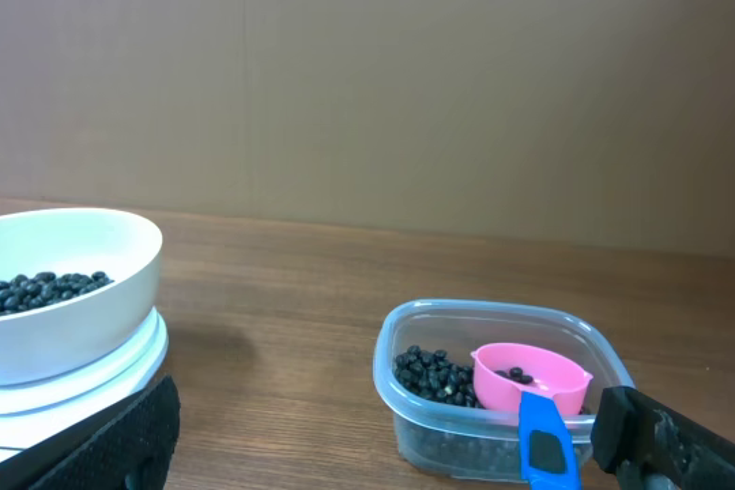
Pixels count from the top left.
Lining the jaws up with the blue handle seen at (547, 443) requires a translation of 7.1 cm right and 9.8 cm down.
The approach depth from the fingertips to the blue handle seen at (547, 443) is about 7.6 cm.
